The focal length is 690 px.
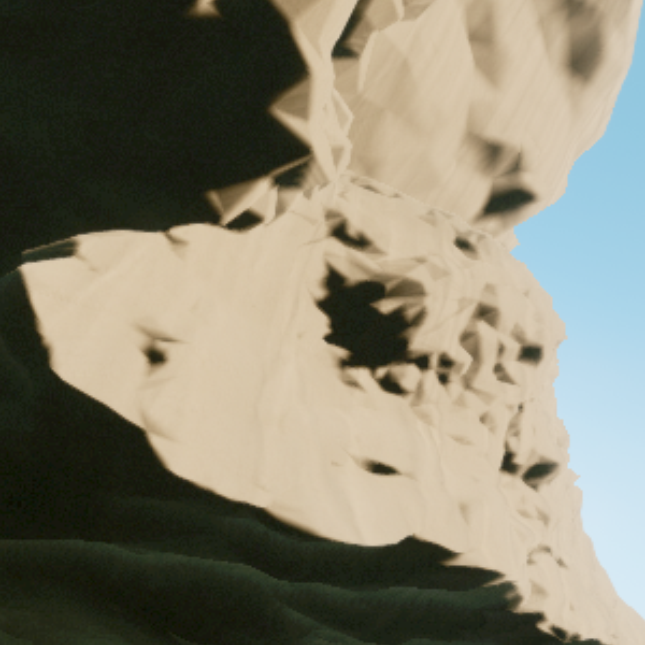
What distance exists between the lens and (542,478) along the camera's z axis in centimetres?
1605

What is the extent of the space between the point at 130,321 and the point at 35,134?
4.93m

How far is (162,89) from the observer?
447 inches

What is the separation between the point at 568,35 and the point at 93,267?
22854 mm

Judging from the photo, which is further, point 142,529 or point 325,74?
point 325,74

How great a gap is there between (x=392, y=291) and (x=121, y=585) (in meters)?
10.2

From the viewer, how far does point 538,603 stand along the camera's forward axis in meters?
15.4

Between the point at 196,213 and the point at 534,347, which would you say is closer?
the point at 196,213

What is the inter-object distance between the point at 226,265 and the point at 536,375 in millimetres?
8316

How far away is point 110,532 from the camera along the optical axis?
8648 mm

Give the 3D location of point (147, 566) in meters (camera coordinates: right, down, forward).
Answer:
(-4.59, 6.29, 17.92)

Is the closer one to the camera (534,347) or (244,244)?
(244,244)

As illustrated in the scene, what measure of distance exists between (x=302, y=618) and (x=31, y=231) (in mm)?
11766

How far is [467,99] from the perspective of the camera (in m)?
23.3

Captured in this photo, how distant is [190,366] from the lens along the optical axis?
9.18 meters

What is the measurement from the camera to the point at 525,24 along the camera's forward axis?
2456 cm

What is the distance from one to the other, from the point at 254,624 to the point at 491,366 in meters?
8.92

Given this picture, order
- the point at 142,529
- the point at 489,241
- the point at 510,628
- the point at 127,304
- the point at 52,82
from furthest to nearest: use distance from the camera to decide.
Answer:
the point at 489,241, the point at 510,628, the point at 52,82, the point at 127,304, the point at 142,529

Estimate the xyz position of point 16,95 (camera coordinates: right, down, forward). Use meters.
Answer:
(-5.36, -3.97, 11.57)

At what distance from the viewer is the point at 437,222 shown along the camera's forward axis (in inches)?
736

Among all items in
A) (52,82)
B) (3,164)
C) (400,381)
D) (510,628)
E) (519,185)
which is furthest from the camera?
(519,185)

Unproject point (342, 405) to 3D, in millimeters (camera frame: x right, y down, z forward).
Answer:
(340, 1497, 12781)

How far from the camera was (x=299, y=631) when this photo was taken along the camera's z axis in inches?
712
